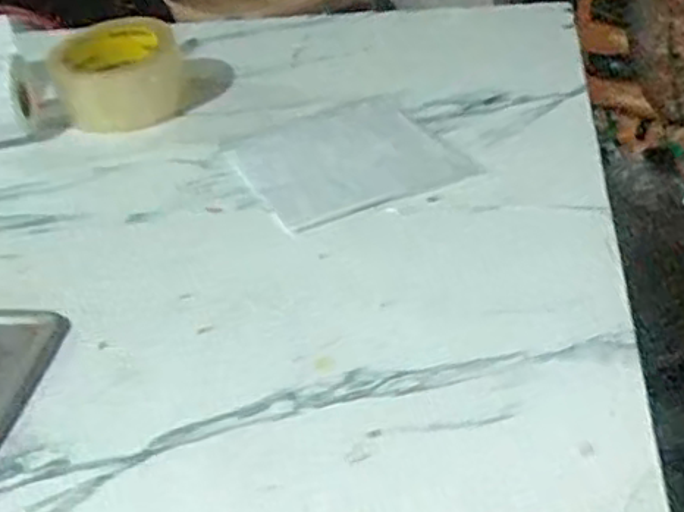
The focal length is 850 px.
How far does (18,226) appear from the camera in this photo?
549 mm

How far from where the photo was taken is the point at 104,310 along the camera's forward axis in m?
0.465

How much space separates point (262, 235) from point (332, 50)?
0.277 metres

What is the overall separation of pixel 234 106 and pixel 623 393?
1.312 feet

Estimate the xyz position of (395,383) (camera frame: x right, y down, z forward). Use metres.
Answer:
(0.025, 0.060, 0.397)

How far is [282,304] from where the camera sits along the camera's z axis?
0.453 metres

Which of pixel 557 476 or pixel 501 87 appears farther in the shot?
pixel 501 87

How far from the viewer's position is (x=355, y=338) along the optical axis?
0.423m

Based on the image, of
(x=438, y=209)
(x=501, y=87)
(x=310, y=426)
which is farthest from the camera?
(x=501, y=87)

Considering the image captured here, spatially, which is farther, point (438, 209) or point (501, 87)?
point (501, 87)

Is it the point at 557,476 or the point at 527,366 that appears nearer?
the point at 557,476

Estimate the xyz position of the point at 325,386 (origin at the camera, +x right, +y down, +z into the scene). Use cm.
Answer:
(-0.8, 6.1, 39.8)

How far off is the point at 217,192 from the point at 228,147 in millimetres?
57

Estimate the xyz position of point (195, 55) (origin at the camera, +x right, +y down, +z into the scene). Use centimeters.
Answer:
(-12.5, -17.3, 73.8)

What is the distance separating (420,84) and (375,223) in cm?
19.2

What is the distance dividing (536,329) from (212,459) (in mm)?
168

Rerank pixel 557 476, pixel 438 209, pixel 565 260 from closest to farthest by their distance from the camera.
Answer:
pixel 557 476 < pixel 565 260 < pixel 438 209

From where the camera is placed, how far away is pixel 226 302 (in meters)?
0.462

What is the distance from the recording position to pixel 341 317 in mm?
440

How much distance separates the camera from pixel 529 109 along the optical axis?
24.28 inches

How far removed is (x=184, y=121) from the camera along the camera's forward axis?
653 millimetres

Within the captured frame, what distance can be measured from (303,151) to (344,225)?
9.9cm

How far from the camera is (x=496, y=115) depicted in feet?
2.027
